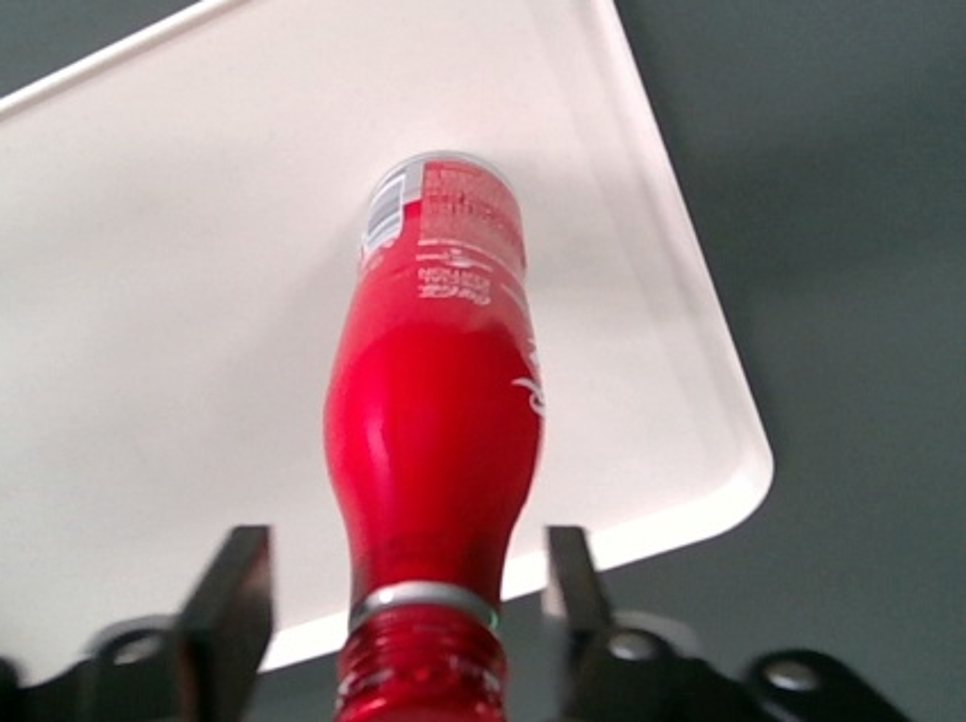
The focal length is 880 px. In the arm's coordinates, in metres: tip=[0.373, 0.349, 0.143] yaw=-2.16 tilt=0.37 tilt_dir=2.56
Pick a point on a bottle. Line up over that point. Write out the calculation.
Bottle: at (432, 405)
Where the gripper would land: (396, 569)
Offset right in the image ≈ 0.007 m
Offset up in the image ≈ 0.025 m
Image right, in the arm's axes = (cos(yaw), sin(yaw)) = (cos(-2.16), sin(-2.16)) = (-0.556, -0.831)
Image up, in the arm's axes = (-sin(yaw), cos(yaw)) = (0.831, -0.556)
Move = offset right × image right + offset up × image up = 0.007 × (-0.556, -0.831) + 0.025 × (0.831, -0.556) = (0.017, -0.020) m
New position = tip + move = (0.373, 0.349) + (0.017, -0.020) = (0.390, 0.329) m
Length of the move = √(0.017² + (-0.020)²) = 0.026 m
Lined up already (within 0.02 m)? 0.026 ≥ 0.02, so no
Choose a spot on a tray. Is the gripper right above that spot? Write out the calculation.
Tray: at (23, 353)
Where the gripper would land: (396, 569)
Offset right in the image ≈ -0.145 m
Offset up in the image ≈ -0.053 m, ignoring height (the point only appears above the landing spot because of the viewpoint)
Image right, in the arm's axes = (cos(yaw), sin(yaw)) = (cos(-2.16), sin(-2.16)) = (-0.556, -0.831)
Image up, in the arm's axes = (-sin(yaw), cos(yaw)) = (0.831, -0.556)
Move = offset right × image right + offset up × image up = -0.145 × (-0.556, -0.831) + (-0.053) × (0.831, -0.556) = (0.037, 0.150) m
New position = tip + move = (0.373, 0.349) + (0.037, 0.150) = (0.410, 0.499) m
Length of the move = √(0.037² + 0.150²) = 0.154 m
Lined up (within 0.02 m)? 0.154 ≥ 0.02, so no
